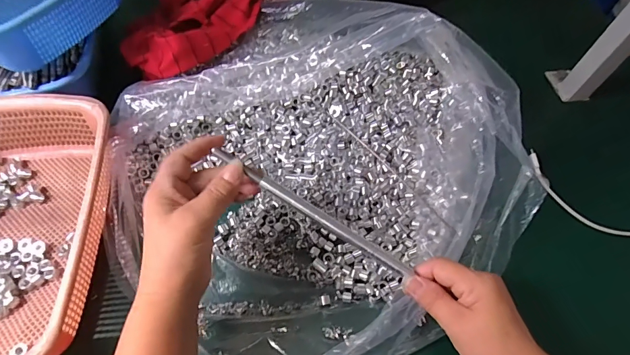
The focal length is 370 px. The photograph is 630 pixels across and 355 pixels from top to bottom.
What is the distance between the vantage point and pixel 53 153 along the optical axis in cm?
46.4

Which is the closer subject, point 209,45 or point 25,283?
point 25,283

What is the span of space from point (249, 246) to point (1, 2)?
0.435m

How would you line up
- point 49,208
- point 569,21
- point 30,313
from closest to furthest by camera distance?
point 30,313
point 49,208
point 569,21

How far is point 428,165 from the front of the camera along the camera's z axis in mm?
450

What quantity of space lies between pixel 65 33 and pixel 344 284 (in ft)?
1.383

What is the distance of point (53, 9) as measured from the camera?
0.397 m

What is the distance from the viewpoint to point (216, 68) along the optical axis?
498 mm

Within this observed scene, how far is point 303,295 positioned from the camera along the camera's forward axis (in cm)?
38.8

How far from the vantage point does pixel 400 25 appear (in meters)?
0.395

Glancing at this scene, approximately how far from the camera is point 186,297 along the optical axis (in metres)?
0.286

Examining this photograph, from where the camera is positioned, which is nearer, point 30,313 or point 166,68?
point 30,313

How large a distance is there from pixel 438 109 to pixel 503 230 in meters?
0.163

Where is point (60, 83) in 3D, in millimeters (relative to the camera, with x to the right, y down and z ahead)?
(-303, -112, 446)

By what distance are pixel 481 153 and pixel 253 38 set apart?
33.6 centimetres

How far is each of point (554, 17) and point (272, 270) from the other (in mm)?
639

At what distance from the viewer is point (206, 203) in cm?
29.4

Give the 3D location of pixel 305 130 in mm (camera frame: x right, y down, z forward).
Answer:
(-12, -60, 480)

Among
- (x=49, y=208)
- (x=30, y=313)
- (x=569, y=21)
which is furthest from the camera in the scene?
(x=569, y=21)

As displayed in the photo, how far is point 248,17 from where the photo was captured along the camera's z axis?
0.507m

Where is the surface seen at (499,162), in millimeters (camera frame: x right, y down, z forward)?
(214, -18, 435)

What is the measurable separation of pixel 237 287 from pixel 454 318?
0.682ft

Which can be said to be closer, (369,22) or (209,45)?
(369,22)
